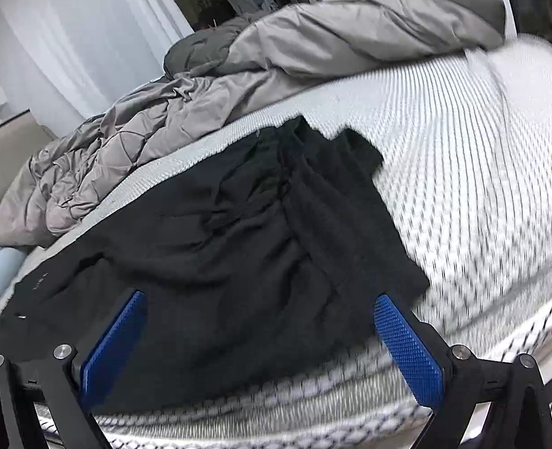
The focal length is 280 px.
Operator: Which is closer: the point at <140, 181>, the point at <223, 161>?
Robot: The point at <223, 161>
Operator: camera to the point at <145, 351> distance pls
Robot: 17.6 centimetres
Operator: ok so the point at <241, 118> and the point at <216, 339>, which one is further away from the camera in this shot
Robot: The point at <241, 118>
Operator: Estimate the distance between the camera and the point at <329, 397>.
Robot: 15.1 centimetres
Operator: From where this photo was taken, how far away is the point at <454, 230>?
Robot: 15.7 centimetres
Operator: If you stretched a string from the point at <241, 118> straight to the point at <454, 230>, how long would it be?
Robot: 55.8 centimetres
